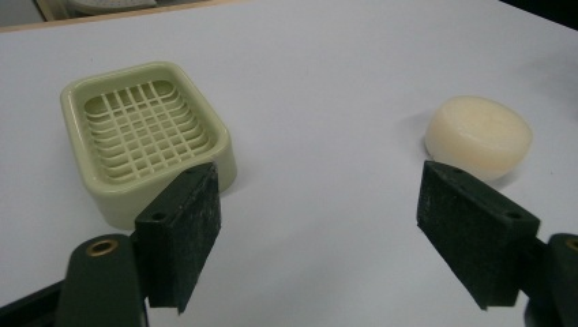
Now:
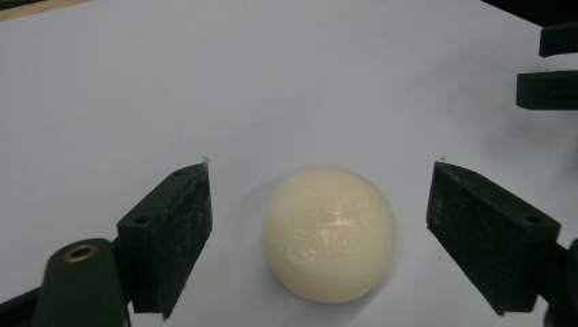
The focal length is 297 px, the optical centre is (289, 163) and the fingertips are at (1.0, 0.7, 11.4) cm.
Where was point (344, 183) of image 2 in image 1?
[488, 103]
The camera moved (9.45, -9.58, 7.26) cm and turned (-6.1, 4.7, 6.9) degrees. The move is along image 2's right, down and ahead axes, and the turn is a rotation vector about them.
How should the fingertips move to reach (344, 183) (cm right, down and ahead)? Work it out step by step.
In image 1: (488, 103)
Lens distortion: small
With the camera's turn undone = (488, 103) rotated by (6.1, -4.7, -6.9) degrees = (450, 51)
Disparity in y = 51 - 183 = -132 px
Pixels from centre = 51 - 163 = -112 px
Depth = (focal length * move down - pixels from centre * move ahead) / disparity = (297 * (-9.58) - (-112) * 7.26) / (-132) = (-2845.26 - (-813.12)) / (-132) = -2032.14 / (-132) = 15.4 cm
Right of the camera = (x - centre x) * depth / focal length = (344 - 289) * 15.4 / 297 = 2.9 cm
Down from the camera = (y - centre y) * depth / focal length = (183 - 163) * 15.4 / 297 = 1.0 cm
From the fingertips = (right, down, depth) - fingertips = (2.9, 1.0, 15.4) - (1.0, 0.7, 11.4) = (1.9, 0.3, 4.0) cm
Between the fingers? no
